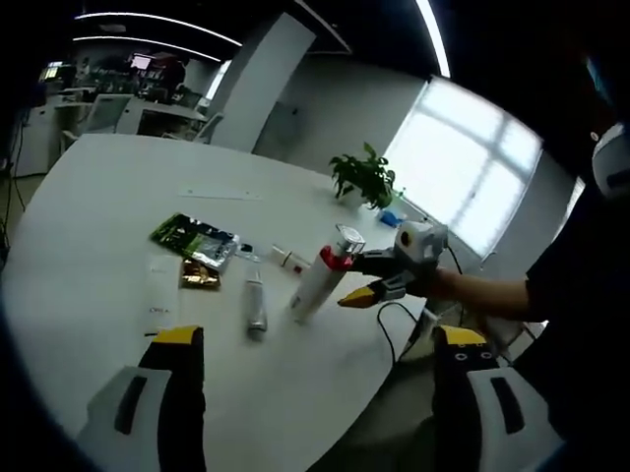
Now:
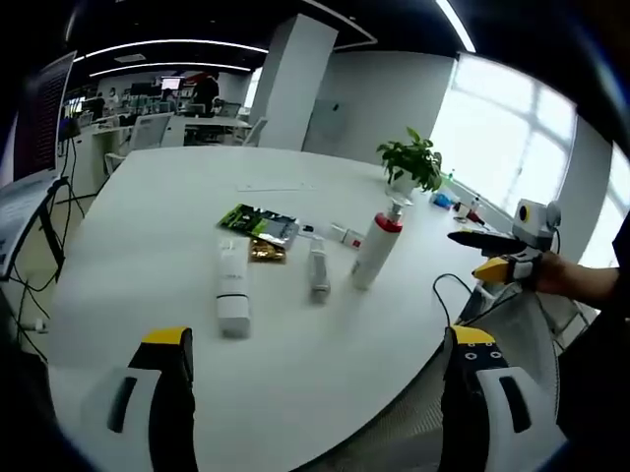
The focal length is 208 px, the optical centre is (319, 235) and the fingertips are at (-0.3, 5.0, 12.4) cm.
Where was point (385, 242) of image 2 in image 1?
[329, 280]
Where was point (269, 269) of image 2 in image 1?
[201, 298]
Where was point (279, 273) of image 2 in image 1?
[211, 304]
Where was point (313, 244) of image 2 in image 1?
[251, 269]
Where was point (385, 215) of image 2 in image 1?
[332, 251]
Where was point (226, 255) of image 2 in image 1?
[155, 278]
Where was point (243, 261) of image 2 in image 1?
[172, 287]
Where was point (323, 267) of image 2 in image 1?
[260, 300]
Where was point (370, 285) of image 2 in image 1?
[310, 319]
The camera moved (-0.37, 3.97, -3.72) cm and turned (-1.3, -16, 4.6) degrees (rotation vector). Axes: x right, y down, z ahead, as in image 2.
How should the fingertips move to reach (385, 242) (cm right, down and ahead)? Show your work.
Same point in image 1: (329, 280)
Lens distortion: small
Without the rotation = (329, 280) rotated by (1.3, 16, -4.6) degrees = (393, 274)
Shift in y = 274 - 242 = 32 px
Pixels from centre = 274 - 235 = 39 px
Depth = (focal length * move down - pixels from centre * move ahead) / shift = (208 * 3.97 - 39 * (-3.72)) / 32 = (825.76 - (-145.08)) / 32 = 970.84 / 32 = 30.3 cm
Right of the camera ≈ 10.0 cm
Down from the camera ≈ 1.0 cm
Offset = (right, down, depth) - fingertips = (10.0, 1.0, 30.3) - (-0.3, 5.0, 12.4) = (10.3, -4.0, 17.9) cm
If I closed now, would that point be between the fingertips? no
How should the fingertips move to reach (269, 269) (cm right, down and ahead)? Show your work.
Same point in image 1: (201, 298)
Lens distortion: too large to triangulate
Estimated depth ≈ 33.0 cm
Right of the camera ≈ -8.1 cm
Down from the camera ≈ 5.6 cm
Offset = (right, down, depth) - fingertips = (-8.1, 5.6, 33.0) - (-0.3, 5.0, 12.4) = (-7.8, 0.6, 20.6) cm
If I closed now, would that point be between the fingertips? no
